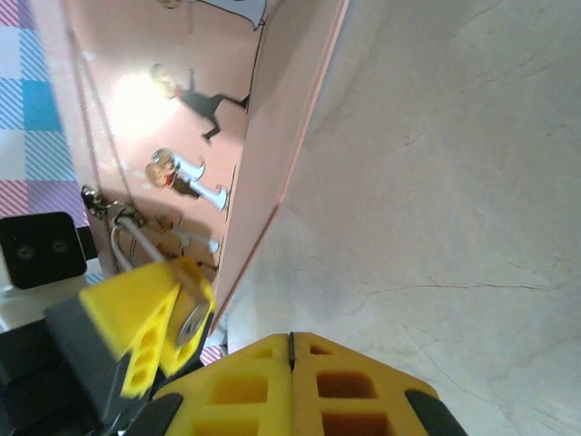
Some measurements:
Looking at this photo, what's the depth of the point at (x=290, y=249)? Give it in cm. ~37.2 cm
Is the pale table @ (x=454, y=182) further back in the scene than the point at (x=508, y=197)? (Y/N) Y
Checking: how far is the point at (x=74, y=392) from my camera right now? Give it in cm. ~16.8 cm
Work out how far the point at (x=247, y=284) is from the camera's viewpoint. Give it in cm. ~54.0 cm
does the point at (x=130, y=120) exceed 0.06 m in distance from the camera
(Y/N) Y
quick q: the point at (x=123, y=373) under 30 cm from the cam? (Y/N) Y
